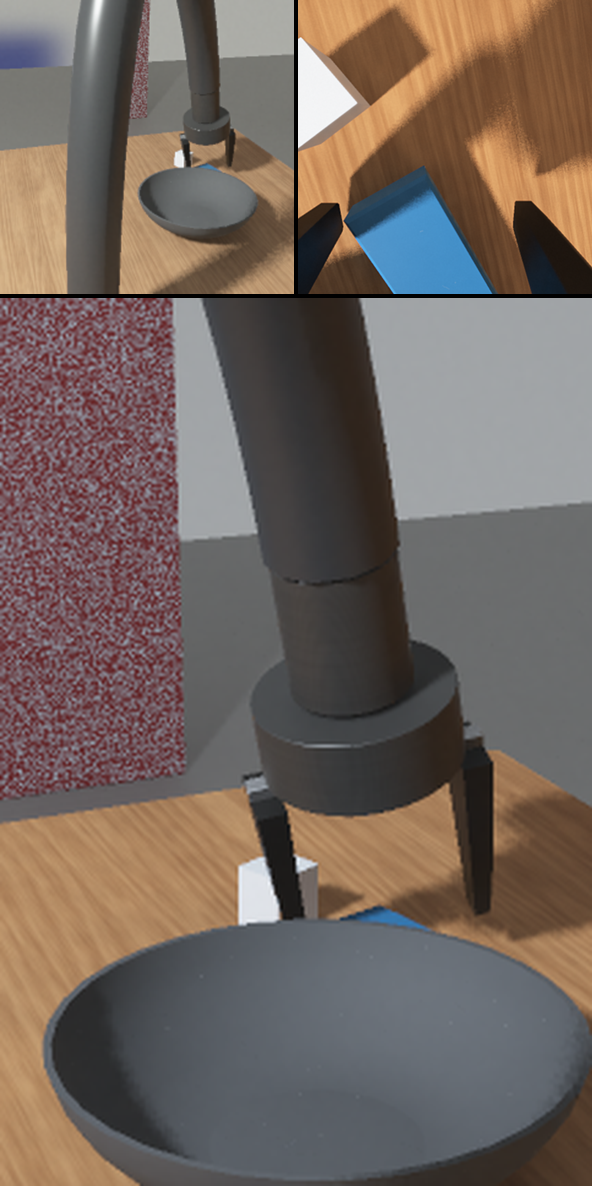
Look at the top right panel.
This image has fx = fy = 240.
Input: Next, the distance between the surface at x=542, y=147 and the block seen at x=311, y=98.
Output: 10.1 cm
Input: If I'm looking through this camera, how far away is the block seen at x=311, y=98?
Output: 7.6 cm
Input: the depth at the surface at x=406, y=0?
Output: 10.2 cm
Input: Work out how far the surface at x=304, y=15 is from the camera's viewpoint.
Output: 9.8 cm
